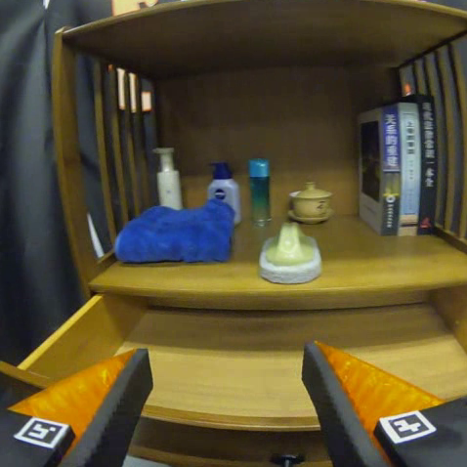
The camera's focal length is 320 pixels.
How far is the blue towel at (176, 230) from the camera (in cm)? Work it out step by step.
Real span ≈ 16.5 cm
Opposite edges: (120, 232), (232, 230)
Span in the image = √((232 − 120)² + (232 − 230)²) = 112 px
Distance from the camera = focal length × real span / span in the image = 320 × 16.5 / 112 = 47.1 cm
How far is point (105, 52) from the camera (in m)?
0.424
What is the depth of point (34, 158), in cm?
101.9
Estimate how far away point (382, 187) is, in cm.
50.4
